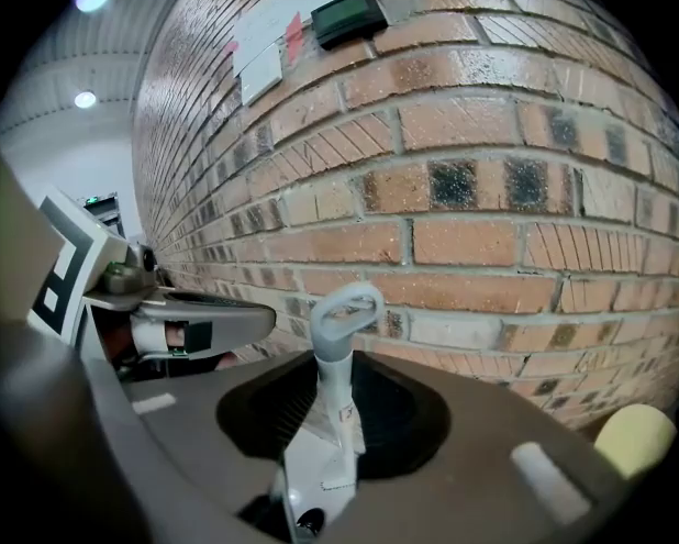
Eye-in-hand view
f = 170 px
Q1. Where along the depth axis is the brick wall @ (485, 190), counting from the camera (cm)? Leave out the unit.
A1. 11.7

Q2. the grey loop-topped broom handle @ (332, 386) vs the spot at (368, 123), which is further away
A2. spot at (368, 123)

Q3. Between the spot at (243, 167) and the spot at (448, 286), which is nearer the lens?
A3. spot at (448, 286)

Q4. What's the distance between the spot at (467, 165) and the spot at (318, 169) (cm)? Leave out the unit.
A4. 16.5

